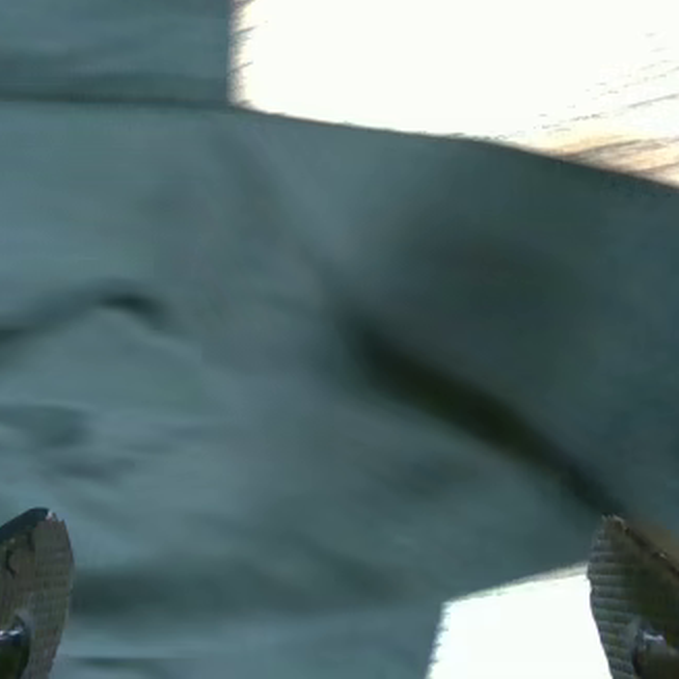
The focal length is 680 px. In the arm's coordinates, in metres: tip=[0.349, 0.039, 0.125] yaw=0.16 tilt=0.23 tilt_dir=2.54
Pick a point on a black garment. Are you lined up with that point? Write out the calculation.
Black garment: at (331, 354)
Spot straight below the gripper: (400, 303)
Gap right in the image ≈ -0.022 m
Gap up in the image ≈ -0.019 m
Image right, in the arm's axes = (cos(yaw), sin(yaw)) = (cos(0.16), sin(0.16)) = (0.987, 0.159)
Image up, in the arm's axes = (-sin(yaw), cos(yaw)) = (-0.159, 0.987)
Move = gap right * image right + gap up * image up = -0.022 * (0.987, 0.159) + (-0.019) * (-0.159, 0.987) = (-0.019, -0.022) m
Goal = tip + move = (0.349, 0.039) + (-0.019, -0.022) = (0.330, 0.017) m
Distance to move = sqrt((-0.019)^2 + (-0.022)^2) = 0.029 m
Lined up (within 0.02 m)? 0.029 >= 0.02, so no
